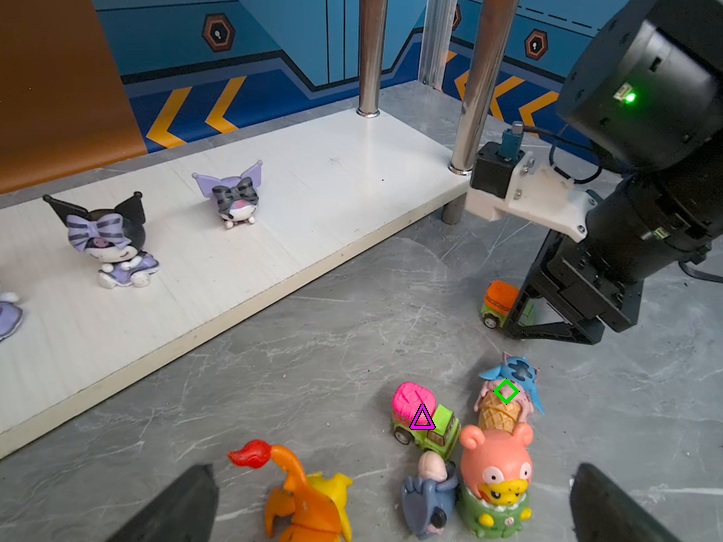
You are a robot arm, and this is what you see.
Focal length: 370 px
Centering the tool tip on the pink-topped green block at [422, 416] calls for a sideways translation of 2 cm right.
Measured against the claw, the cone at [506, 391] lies right.
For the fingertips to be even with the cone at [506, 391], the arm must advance 14 cm.
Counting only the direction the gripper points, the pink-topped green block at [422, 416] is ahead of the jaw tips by 12 cm.
